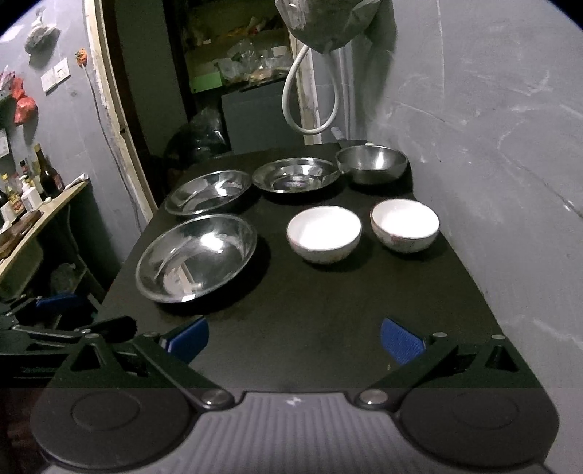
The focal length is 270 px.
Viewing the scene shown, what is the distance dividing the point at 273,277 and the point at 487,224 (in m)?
0.248

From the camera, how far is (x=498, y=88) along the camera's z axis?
16.0 centimetres

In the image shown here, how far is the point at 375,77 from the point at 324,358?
1.783ft

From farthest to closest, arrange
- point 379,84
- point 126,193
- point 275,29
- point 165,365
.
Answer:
point 275,29 > point 126,193 > point 379,84 > point 165,365

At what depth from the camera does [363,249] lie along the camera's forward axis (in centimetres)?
33.1

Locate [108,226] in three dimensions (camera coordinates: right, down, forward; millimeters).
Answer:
(-875, -127, 1035)

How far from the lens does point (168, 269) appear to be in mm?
332

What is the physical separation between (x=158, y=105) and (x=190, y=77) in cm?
39.5

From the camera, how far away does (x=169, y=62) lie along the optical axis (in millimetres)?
1494

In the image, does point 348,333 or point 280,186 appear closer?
point 348,333

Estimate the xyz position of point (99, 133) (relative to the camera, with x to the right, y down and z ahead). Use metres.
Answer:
(-0.777, -0.472, 0.778)

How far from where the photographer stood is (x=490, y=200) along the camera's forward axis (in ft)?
0.728

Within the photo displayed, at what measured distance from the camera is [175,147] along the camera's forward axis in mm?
1690

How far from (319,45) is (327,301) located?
21.04 inches

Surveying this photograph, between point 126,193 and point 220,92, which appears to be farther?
point 220,92

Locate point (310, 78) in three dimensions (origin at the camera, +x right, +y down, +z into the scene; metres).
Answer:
(0.048, -0.578, 0.759)

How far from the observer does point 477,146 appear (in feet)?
0.736

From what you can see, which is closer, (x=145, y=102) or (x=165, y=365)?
(x=165, y=365)

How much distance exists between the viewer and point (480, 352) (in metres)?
0.068

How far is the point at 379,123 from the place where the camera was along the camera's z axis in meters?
0.523

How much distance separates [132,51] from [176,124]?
2.389ft

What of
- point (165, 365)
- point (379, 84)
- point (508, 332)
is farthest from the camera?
point (379, 84)

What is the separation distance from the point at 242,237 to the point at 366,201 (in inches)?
8.09
